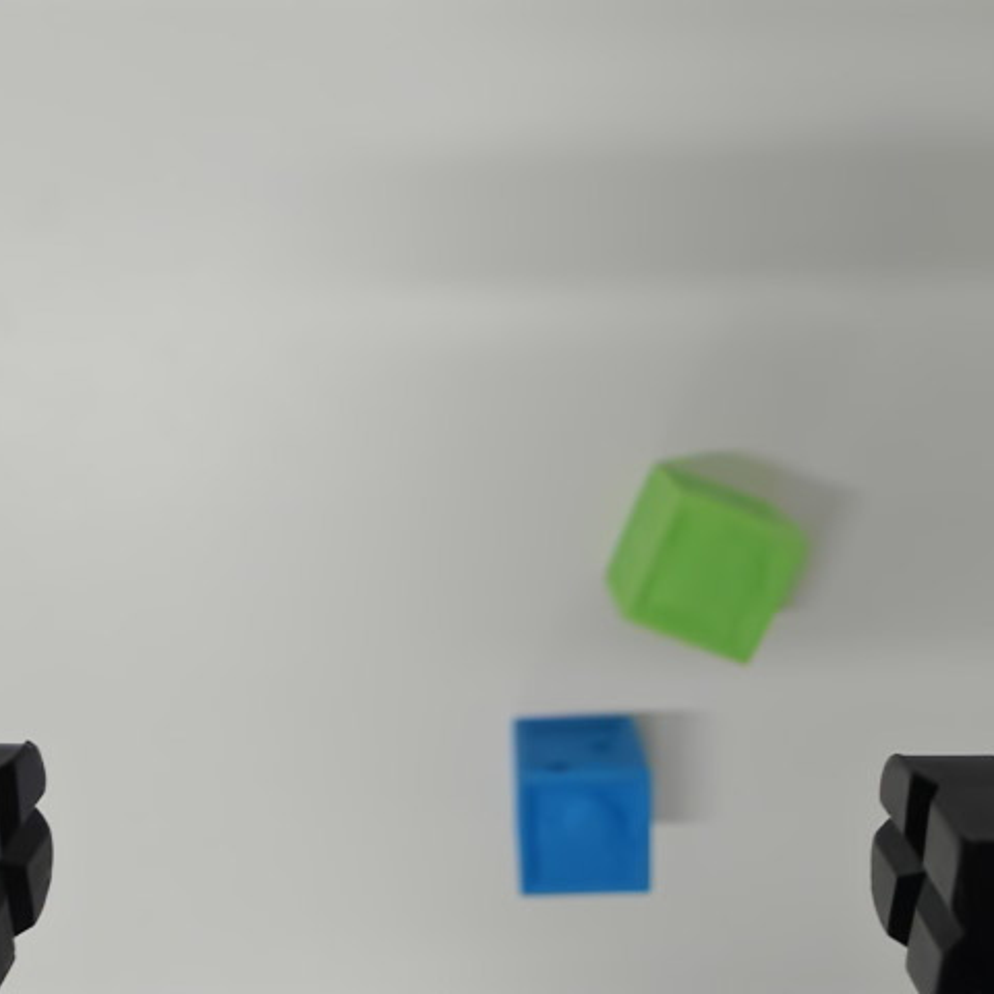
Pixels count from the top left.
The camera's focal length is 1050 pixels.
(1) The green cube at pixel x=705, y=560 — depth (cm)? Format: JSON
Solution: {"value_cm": 40.5}
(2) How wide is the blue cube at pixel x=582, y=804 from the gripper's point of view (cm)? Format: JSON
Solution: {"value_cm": 5.5}
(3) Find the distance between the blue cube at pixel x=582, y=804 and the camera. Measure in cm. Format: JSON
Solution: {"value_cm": 42.7}
